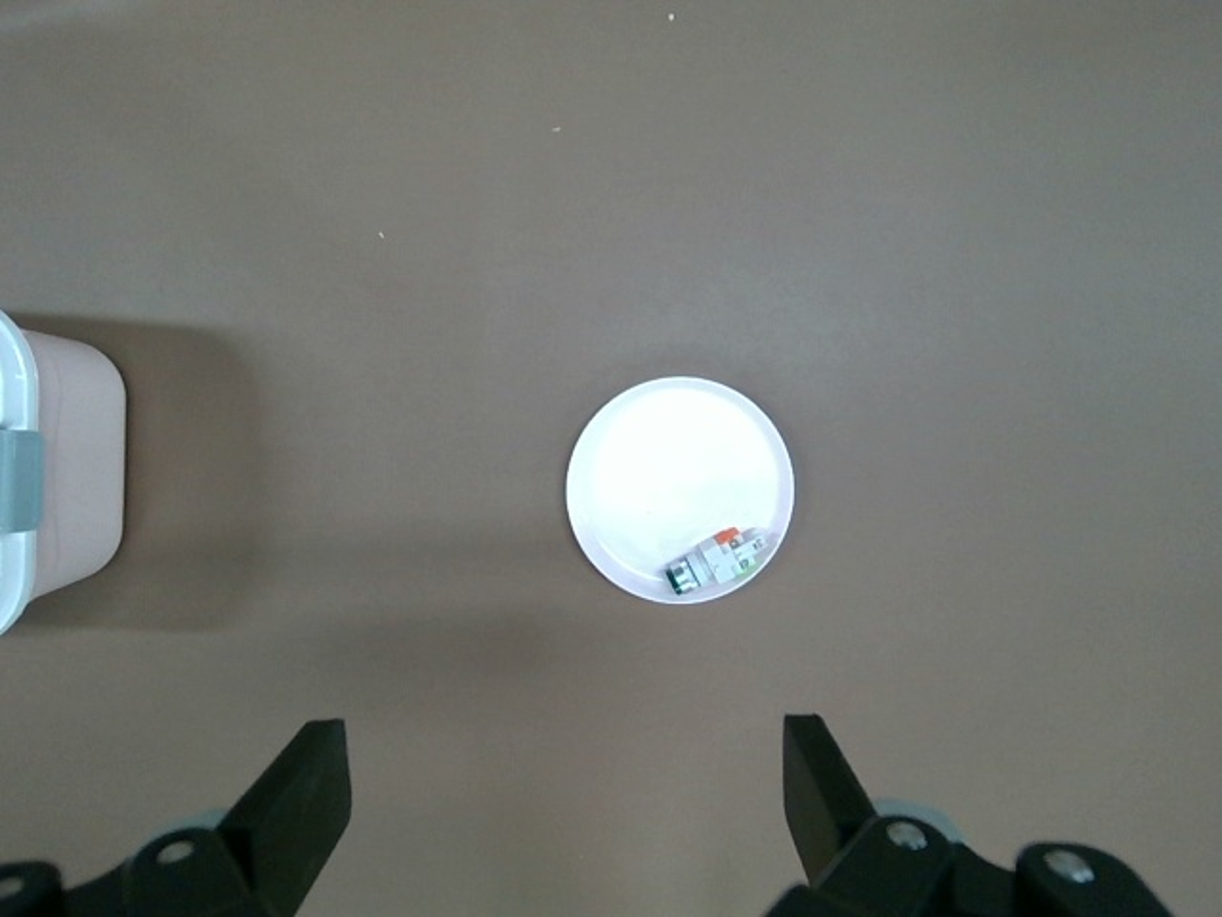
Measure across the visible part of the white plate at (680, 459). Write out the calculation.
Actual span: about 18.4 cm
Edge pixels: (568, 490), (793, 490)
Apparent span = 793 - 568 = 225 px
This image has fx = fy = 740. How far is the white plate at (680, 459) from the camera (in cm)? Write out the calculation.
Depth = focal length * actual span / apparent span = 740 * 18.4 / 225 = 60.5 cm
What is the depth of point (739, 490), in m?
0.612
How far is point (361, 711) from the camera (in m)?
0.628
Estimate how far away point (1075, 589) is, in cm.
61.9
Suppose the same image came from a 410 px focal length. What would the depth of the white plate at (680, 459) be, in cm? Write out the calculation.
Depth = focal length * actual span / apparent span = 410 * 18.4 / 225 = 33.5 cm
